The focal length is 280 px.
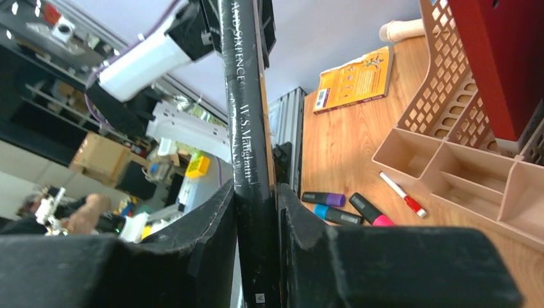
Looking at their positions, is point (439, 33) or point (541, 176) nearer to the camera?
point (541, 176)

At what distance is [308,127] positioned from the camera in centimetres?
73.2

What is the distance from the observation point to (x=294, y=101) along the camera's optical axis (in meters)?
0.842

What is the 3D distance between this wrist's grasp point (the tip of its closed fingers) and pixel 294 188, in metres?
0.524

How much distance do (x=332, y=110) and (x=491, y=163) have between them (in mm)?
398

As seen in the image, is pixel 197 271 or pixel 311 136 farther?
pixel 311 136

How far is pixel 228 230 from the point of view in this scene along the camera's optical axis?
10.7 cm

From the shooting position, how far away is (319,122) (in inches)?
27.74

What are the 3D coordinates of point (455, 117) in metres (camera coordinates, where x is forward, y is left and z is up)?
(0.455, -0.310, 0.059)

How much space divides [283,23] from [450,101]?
1.412 ft

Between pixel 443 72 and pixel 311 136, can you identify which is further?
pixel 311 136

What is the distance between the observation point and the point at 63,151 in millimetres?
3725

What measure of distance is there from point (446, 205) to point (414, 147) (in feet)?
0.337

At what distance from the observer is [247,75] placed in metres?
0.130

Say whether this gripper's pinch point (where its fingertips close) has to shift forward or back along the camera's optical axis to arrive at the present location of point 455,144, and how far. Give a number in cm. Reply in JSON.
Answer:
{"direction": "forward", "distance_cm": 20.0}

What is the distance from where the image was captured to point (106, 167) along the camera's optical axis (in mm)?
3299

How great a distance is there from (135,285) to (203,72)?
0.871m

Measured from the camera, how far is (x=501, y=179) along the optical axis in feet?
1.163

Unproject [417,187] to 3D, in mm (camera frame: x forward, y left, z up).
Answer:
(401, -217, -51)

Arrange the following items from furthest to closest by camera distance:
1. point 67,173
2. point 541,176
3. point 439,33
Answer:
1. point 67,173
2. point 439,33
3. point 541,176

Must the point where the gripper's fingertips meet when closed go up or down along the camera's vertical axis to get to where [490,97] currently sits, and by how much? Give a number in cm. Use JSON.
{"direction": "up", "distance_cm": 7.1}

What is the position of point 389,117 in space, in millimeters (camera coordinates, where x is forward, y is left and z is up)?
(559, -244, 72)

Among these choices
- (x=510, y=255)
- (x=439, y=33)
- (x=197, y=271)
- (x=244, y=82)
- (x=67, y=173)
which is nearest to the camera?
(x=197, y=271)

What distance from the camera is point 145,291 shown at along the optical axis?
0.048 metres

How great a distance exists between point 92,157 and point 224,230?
375.7 cm

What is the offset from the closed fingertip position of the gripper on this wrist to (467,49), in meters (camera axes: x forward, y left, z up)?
(0.077, -0.171, 0.104)

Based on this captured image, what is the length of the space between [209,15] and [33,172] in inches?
159.73
